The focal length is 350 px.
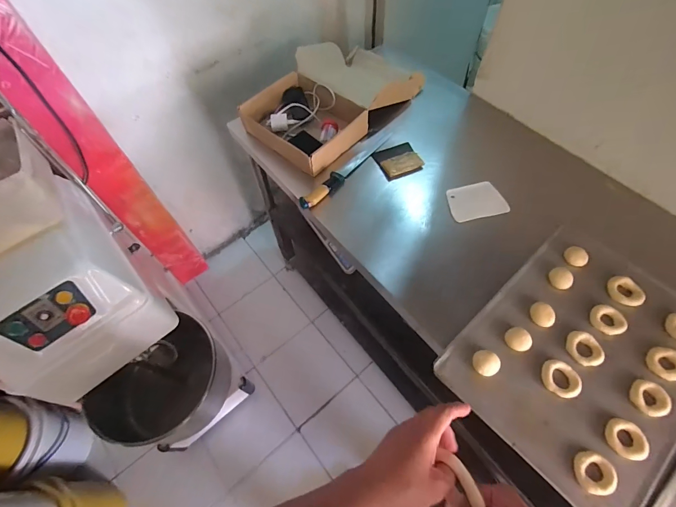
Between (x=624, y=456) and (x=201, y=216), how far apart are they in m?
1.545

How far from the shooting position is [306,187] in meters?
0.899

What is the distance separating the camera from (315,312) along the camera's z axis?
153.2cm

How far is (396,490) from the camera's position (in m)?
0.387

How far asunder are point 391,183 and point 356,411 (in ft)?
3.010

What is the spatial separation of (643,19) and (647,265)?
0.562 metres

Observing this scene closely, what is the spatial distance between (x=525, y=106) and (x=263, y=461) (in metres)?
1.472

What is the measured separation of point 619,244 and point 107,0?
52.65 inches

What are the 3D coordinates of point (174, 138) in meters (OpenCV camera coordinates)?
(-0.581, -0.407, 1.232)

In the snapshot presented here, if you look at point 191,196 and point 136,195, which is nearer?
point 136,195

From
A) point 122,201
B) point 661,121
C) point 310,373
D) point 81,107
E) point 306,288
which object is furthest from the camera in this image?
point 306,288

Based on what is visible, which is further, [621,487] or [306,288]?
[306,288]

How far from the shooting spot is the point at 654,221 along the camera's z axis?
0.752m

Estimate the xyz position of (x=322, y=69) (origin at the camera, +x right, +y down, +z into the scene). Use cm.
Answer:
(-4.5, -53.3, 100.1)

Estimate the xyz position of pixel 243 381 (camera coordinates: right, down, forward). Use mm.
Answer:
(-335, 452, 1230)

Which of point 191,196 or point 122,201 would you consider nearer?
point 122,201

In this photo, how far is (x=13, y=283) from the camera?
67.5 cm

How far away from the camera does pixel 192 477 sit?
45.90 inches

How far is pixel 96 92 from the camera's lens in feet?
3.044

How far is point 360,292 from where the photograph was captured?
42.22 inches

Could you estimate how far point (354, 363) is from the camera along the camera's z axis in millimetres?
1412

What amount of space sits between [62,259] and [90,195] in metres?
0.329

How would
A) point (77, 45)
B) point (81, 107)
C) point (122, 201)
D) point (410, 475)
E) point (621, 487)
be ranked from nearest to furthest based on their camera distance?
1. point (410, 475)
2. point (621, 487)
3. point (77, 45)
4. point (81, 107)
5. point (122, 201)
